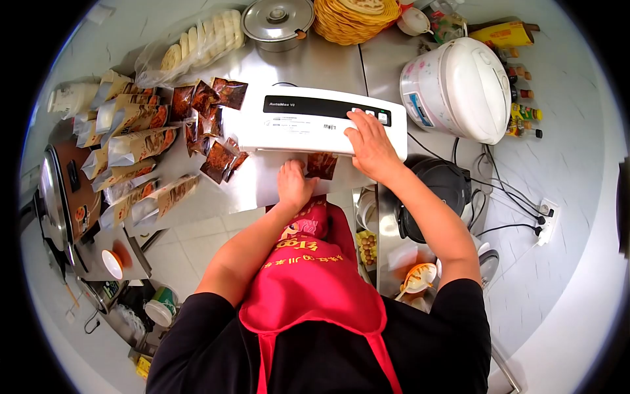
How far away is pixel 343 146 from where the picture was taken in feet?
1.35

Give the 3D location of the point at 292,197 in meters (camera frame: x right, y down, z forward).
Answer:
(-0.080, -0.024, 0.478)

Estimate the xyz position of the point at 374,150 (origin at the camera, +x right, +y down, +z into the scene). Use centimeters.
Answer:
(9.2, -10.9, 36.6)

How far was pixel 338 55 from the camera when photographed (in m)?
0.49

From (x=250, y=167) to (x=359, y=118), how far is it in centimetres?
33.1

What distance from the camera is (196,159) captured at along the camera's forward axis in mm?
484

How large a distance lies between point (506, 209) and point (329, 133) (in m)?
0.85

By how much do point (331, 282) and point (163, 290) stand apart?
2.05 meters

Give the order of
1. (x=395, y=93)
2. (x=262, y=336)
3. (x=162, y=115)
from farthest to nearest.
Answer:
(x=395, y=93) > (x=162, y=115) > (x=262, y=336)

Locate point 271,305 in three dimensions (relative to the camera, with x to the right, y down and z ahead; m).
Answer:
(-0.076, 0.136, 0.252)

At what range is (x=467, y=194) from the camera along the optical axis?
58.1 centimetres

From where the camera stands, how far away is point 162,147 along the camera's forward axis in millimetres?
380

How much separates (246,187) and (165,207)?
24.6 centimetres

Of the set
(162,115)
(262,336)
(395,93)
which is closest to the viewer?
(262,336)

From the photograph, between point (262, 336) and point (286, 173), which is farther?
point (286, 173)

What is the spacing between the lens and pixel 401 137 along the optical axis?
0.43 meters

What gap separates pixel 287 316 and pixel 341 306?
79 mm

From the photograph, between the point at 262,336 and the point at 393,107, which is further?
the point at 393,107

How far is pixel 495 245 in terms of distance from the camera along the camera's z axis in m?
0.72

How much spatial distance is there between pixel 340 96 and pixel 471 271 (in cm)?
44.7

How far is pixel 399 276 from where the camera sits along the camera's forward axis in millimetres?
778

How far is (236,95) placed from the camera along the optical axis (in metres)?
0.44
